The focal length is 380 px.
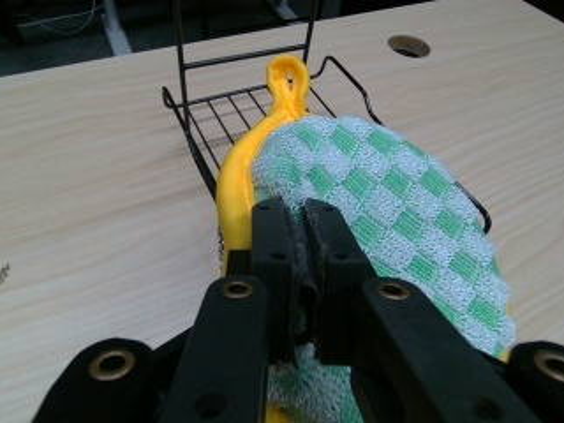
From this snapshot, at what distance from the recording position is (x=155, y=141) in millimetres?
315

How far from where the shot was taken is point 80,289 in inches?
9.03

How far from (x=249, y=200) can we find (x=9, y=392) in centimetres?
17.5

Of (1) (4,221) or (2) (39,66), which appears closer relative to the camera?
(1) (4,221)

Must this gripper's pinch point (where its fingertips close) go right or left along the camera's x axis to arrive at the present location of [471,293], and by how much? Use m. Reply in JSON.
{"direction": "right", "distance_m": 0.059}

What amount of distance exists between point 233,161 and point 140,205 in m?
0.153

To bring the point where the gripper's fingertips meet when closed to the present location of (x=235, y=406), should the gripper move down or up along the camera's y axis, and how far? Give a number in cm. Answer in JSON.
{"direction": "down", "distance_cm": 1.7}

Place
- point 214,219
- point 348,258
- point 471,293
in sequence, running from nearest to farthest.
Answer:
point 348,258 < point 471,293 < point 214,219

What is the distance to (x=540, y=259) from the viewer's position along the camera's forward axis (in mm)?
288

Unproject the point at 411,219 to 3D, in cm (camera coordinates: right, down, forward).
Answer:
(4.7, 0.3, 14.3)

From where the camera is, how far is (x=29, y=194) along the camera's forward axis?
267 mm

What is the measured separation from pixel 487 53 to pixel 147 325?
47.8 centimetres

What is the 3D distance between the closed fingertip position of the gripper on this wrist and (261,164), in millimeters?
38

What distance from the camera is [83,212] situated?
0.264 m

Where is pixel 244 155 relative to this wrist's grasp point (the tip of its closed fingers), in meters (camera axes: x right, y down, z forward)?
(-0.018, -0.029, 0.036)

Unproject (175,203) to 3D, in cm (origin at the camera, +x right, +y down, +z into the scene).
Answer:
(-7.9, -0.6, 27.9)

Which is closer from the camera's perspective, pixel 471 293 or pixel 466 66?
pixel 471 293

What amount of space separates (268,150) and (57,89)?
0.295 m

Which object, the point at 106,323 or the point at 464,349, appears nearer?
the point at 464,349

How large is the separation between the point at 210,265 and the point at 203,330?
0.194 metres

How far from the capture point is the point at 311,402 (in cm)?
9.3

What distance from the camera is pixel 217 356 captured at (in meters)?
0.056

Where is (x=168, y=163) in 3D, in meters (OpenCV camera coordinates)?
(-0.092, -0.039, 0.302)

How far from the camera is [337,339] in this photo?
0.082 metres

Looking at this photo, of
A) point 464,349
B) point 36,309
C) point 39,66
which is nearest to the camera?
point 464,349

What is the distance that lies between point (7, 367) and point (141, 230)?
0.109m

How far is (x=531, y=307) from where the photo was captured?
263mm
